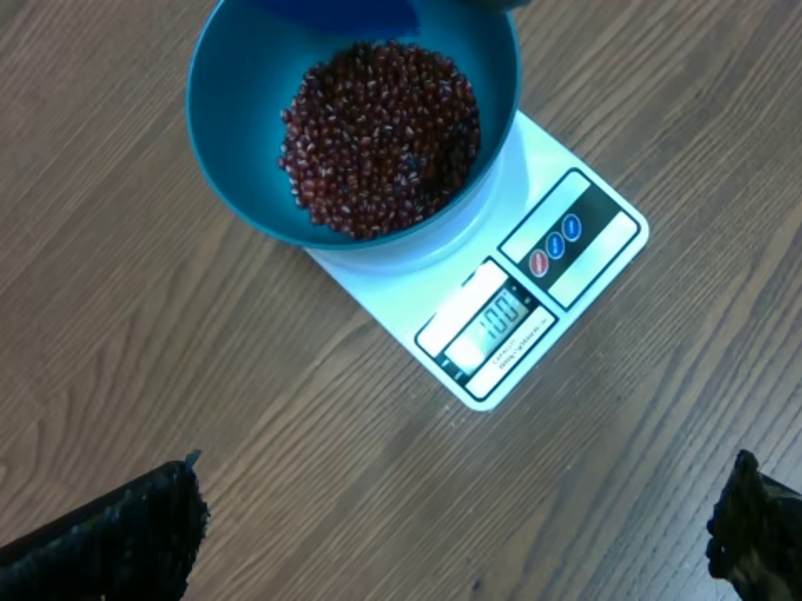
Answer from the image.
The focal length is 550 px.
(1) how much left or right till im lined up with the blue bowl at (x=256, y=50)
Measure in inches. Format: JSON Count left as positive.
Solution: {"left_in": 4.6}
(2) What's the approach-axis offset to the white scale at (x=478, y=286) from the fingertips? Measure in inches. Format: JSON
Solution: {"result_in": 8.7}
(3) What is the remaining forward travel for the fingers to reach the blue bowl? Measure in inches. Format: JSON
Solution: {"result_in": 10.2}
